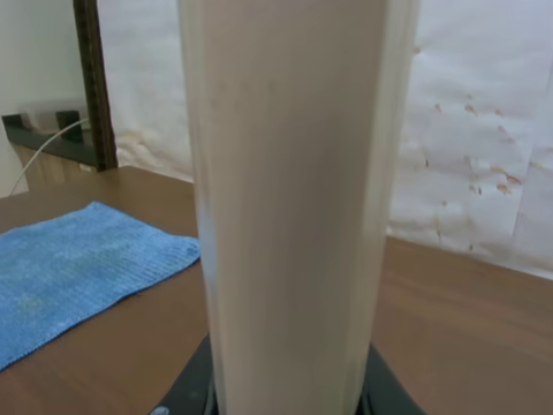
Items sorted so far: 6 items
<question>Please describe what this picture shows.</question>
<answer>A tall, pale, smooth object fills the centre of the view in front of dark gripper parts, with a brown surface, a blue cloth and a stained white covering behind it.</answer>
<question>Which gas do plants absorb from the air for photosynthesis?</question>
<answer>Plants absorb carbon dioxide from the air for photosynthesis.</answer>
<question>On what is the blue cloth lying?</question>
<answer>The brown surface.</answer>
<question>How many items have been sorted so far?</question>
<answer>Six items have been sorted so far.</answer>
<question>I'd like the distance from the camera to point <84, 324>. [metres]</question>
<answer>0.378</answer>
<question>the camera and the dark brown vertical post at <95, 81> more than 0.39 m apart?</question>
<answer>Yes.</answer>
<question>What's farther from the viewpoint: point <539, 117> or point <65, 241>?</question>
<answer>point <65, 241></answer>
